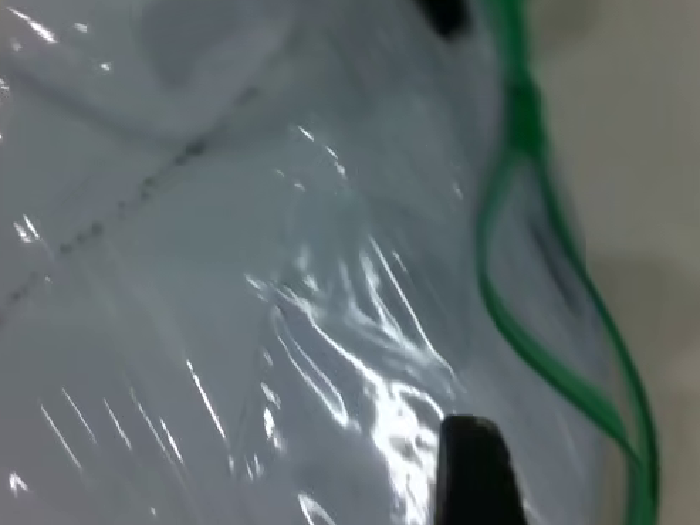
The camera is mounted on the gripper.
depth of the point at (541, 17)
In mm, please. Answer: 281 mm
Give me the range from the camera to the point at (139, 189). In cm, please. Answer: 28.1 cm
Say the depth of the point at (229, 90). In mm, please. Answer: 282 mm
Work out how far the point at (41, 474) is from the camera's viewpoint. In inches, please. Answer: 10.8 in
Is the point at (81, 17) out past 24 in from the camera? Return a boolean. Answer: false
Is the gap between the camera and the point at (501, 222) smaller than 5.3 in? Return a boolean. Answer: false
